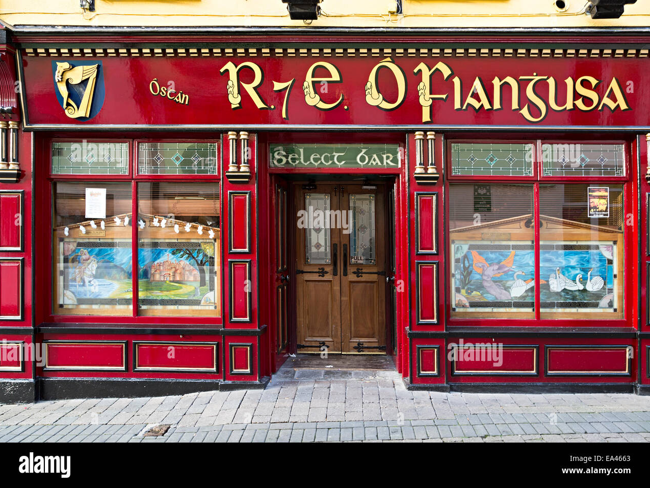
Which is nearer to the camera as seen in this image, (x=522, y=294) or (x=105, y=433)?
(x=105, y=433)

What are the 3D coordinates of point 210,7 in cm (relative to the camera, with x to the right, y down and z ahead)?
(-143, -294, 555)

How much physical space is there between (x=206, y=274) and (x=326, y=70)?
10.0 feet

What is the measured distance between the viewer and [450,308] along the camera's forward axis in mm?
5888

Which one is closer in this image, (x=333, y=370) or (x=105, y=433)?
(x=105, y=433)

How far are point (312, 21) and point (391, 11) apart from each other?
99 cm

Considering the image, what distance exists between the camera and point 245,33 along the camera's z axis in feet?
17.6

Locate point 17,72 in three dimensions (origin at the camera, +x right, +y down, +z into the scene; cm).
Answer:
(-379, -210, 547)

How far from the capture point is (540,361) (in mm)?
5666

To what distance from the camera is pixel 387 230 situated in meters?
6.97

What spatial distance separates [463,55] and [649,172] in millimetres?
2738

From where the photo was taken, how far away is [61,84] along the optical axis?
552 cm

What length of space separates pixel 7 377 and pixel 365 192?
5455 millimetres

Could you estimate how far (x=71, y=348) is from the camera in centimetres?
572

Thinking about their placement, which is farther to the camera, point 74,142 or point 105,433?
point 74,142

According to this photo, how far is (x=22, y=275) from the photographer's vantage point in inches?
221

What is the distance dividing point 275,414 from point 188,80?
413 centimetres

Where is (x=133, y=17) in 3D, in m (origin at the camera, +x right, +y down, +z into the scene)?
(-2.38, -2.82, 5.54)

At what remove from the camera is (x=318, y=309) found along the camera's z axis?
7.08 meters

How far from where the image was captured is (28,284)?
18.5 ft

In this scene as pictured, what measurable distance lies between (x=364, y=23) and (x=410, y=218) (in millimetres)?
2488
